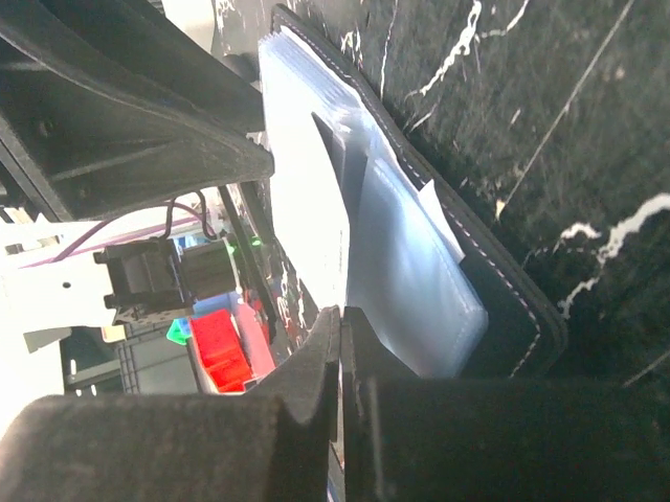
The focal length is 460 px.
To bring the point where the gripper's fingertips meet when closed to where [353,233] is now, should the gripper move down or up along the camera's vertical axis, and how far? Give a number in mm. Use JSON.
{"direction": "up", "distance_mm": 26}

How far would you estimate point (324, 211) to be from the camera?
0.151m

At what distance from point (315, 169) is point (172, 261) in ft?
1.218

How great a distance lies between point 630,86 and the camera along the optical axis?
6.2 centimetres

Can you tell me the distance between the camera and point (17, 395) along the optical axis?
8.460ft

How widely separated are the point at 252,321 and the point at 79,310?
0.284m

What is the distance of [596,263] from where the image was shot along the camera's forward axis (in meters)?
0.075

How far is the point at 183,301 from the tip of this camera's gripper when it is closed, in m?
0.369

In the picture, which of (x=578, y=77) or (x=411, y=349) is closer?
(x=578, y=77)

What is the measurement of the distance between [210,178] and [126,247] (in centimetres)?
31.6

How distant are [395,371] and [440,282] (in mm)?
27

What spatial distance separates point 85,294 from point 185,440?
457mm

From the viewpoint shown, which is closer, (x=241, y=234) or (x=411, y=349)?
(x=411, y=349)

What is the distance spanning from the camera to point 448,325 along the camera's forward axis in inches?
4.08

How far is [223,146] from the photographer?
0.576 feet

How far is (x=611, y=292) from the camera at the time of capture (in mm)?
74

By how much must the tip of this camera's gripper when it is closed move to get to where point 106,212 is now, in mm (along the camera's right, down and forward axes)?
(-93, -36, 31)

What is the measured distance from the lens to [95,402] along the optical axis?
0.109 feet

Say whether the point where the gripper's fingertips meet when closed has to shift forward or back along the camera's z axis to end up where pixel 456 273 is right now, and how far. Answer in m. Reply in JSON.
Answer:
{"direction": "back", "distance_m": 0.050}

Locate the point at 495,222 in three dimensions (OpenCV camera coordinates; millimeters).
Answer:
(35, -6, 97)

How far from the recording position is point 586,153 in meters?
0.071

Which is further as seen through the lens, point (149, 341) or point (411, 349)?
point (149, 341)

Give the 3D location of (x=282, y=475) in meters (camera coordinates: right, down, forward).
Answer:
(-0.004, 0.018, 0.036)

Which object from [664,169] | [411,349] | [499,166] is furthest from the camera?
[411,349]

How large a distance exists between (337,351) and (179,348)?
258.7cm

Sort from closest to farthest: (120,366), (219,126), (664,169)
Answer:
1. (664,169)
2. (219,126)
3. (120,366)

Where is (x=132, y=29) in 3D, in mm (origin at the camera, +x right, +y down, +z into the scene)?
(-75, -82, 169)
